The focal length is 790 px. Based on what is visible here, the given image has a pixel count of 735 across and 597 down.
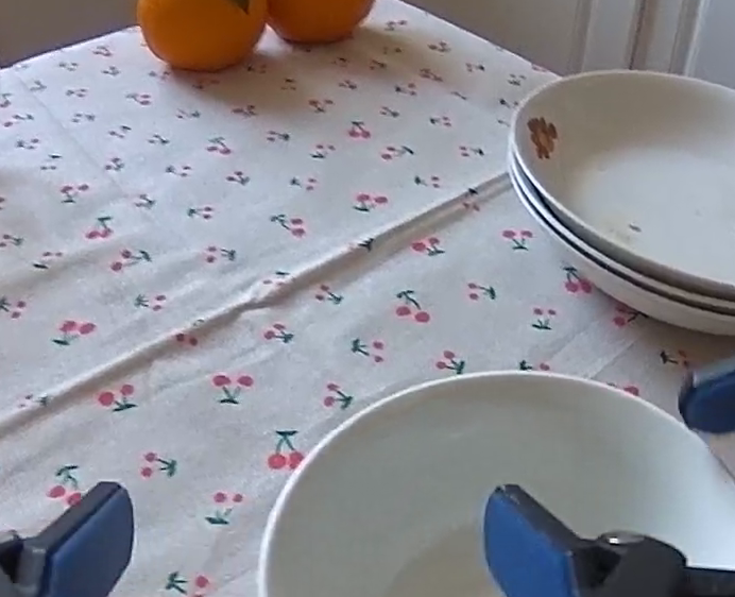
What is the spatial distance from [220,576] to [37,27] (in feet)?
3.607

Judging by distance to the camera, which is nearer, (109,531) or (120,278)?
(109,531)

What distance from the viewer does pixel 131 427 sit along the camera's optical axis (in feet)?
0.872

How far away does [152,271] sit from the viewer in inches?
12.89

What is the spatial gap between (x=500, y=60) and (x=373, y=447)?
384 mm

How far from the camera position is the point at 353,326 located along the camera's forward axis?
12.12 inches

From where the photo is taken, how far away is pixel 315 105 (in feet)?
1.444

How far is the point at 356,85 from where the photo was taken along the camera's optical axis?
46.3cm

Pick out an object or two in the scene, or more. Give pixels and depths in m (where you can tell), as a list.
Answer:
- cherry-print counter (212, 278): 0.326 m
- white bowl (425, 536)

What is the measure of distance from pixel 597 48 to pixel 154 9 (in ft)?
2.641

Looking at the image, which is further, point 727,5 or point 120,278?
point 727,5

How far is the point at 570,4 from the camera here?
106.7cm

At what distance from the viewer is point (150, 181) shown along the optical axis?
0.376 meters

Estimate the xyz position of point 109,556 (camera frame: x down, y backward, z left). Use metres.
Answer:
(0.046, -0.131, 0.046)

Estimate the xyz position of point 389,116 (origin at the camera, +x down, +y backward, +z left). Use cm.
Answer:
(-10.2, -43.5, -1.3)

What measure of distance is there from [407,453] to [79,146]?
299 mm

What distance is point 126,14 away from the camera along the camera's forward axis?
118.4cm

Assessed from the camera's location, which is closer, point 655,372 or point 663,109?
point 655,372
